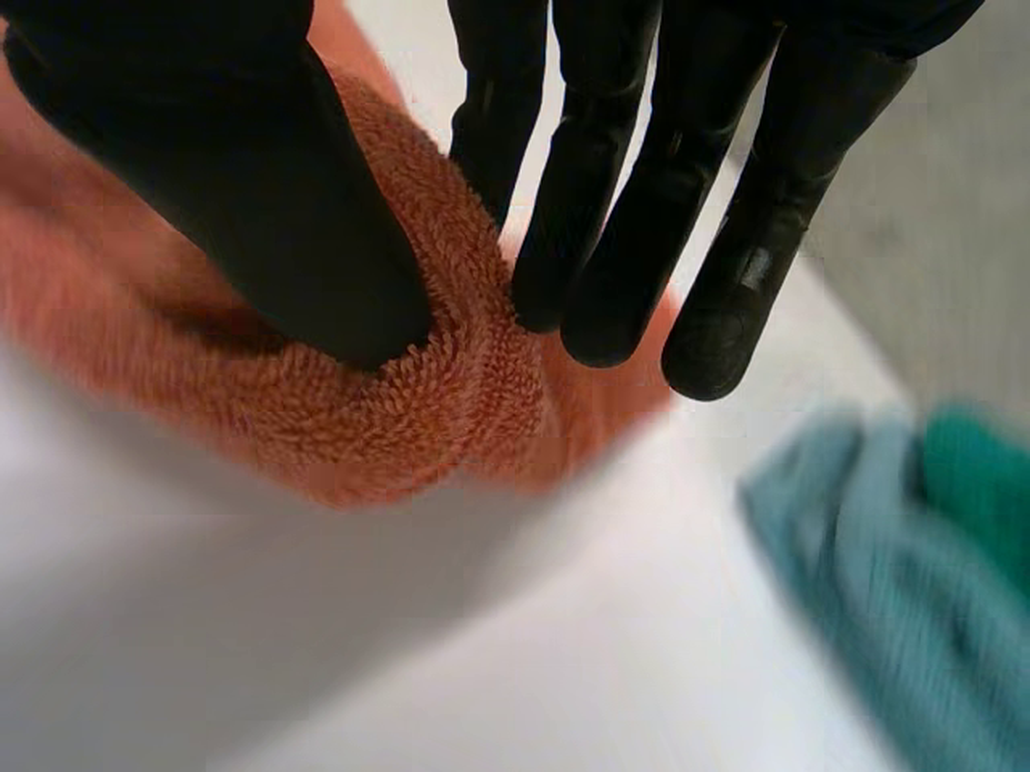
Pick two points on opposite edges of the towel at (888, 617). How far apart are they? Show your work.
Physical size ≈ 7.4 cm
Edge pixels: (834, 651), (982, 559)
Size in the image = √((982 - 834)² + (651 - 559)²) = 174 px
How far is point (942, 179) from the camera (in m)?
0.592
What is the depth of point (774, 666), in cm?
26.8
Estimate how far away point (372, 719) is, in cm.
16.3
